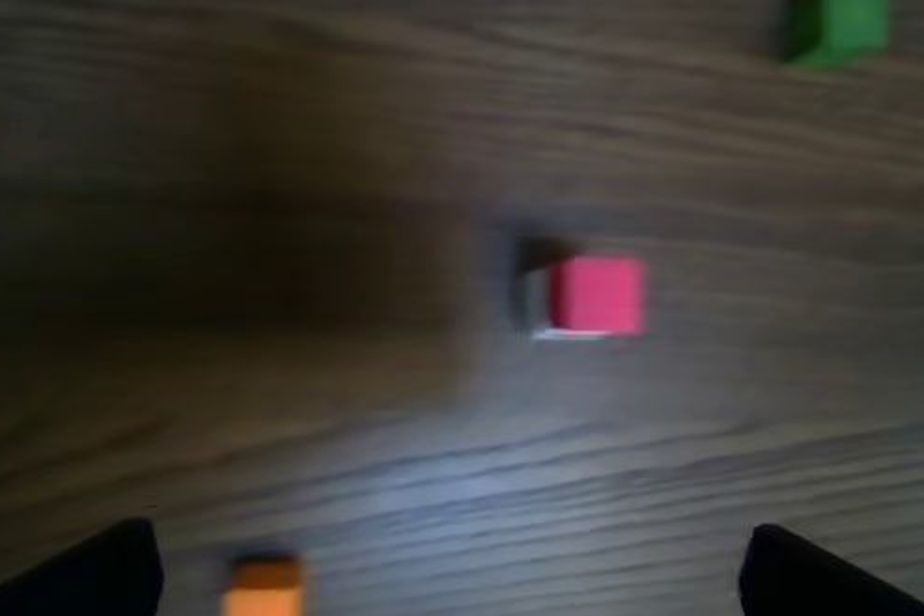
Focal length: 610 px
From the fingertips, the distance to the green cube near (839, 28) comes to 271 millimetres.
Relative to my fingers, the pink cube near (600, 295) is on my right.
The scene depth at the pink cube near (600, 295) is 214 millimetres.
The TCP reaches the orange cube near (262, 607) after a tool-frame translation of 73 millimetres to the left, 115 millimetres down and 80 millimetres forward.
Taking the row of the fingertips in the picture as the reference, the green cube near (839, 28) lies above it.
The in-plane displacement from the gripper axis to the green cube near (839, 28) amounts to 147 millimetres to the right and 78 millimetres up.
